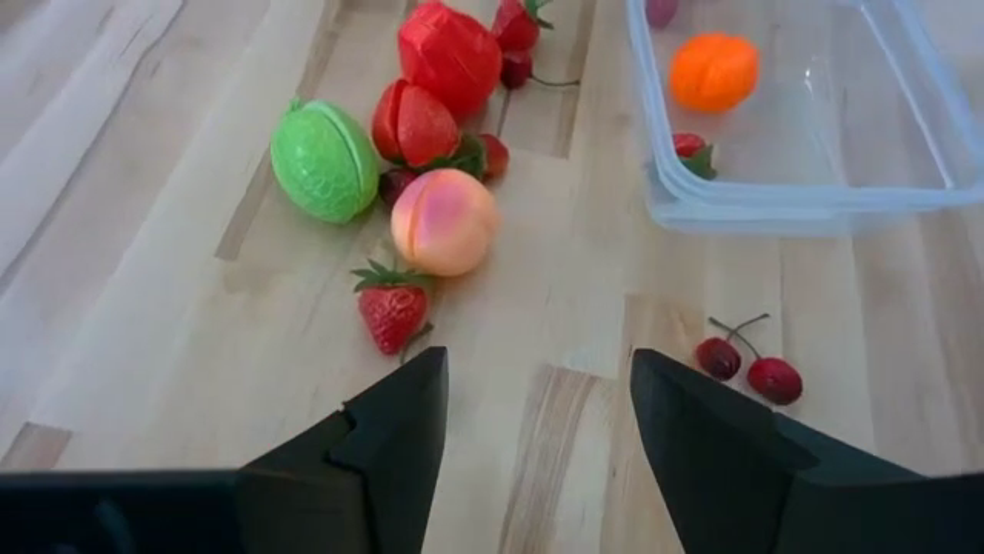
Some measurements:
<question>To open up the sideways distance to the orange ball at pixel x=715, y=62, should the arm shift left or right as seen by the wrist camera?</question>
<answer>left</answer>
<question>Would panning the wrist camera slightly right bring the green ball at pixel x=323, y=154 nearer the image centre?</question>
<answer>no</answer>
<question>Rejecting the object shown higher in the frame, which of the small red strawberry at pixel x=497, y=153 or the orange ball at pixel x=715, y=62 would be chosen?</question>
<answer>the small red strawberry</answer>
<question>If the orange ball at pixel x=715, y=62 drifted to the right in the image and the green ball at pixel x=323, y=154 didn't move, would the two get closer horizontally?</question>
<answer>no</answer>
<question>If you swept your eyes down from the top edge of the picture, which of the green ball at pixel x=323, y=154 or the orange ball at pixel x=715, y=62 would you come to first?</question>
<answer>the orange ball</answer>
